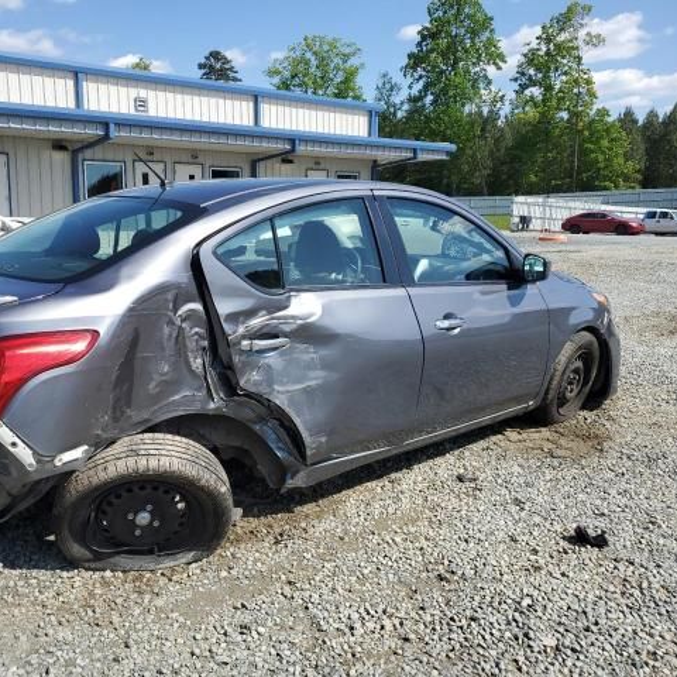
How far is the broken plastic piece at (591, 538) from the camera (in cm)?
319.7
